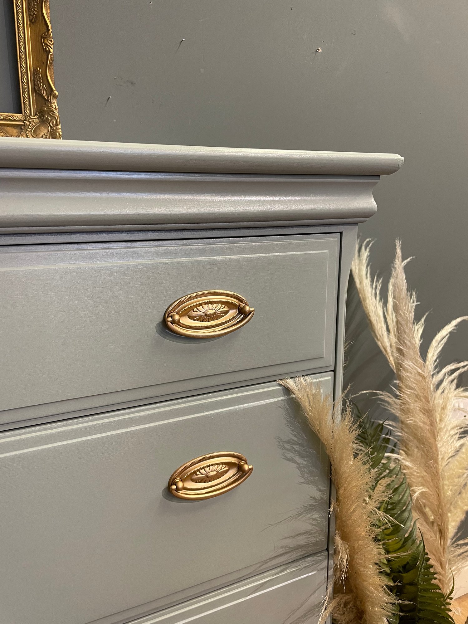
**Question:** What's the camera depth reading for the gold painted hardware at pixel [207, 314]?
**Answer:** approx. 64.8 centimetres

